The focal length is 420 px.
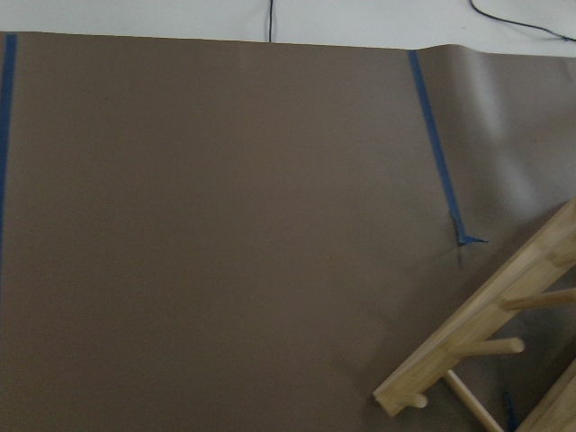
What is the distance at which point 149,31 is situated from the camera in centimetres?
52.5

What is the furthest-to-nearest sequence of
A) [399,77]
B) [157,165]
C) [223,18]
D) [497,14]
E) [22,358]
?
[497,14], [223,18], [399,77], [157,165], [22,358]

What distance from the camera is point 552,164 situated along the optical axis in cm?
45.1

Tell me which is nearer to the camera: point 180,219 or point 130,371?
point 130,371

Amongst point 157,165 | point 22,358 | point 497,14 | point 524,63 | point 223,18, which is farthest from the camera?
point 497,14

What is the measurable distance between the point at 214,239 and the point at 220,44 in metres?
0.206

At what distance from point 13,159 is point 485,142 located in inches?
17.86

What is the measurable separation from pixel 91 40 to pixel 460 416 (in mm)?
479

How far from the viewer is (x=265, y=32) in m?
0.562

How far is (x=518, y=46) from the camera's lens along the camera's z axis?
0.651 meters

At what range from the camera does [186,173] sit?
378mm

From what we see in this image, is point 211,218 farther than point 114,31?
No

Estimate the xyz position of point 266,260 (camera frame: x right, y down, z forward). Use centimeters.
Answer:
(-1.9, 3.7, 36.6)

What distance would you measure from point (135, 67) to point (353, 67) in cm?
22.1

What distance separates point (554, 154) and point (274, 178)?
12.30 inches

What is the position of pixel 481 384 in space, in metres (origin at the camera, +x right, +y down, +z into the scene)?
(0.167, 0.144, 0.360)

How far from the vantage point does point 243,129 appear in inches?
15.81

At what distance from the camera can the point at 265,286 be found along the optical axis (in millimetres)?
358

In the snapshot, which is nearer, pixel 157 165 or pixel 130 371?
pixel 130 371

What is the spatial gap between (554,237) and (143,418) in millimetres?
374

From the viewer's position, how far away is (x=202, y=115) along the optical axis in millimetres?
398

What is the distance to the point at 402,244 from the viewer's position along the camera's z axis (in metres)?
0.392

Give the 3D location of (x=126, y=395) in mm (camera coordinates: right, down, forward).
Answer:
(-122, 133, 315)
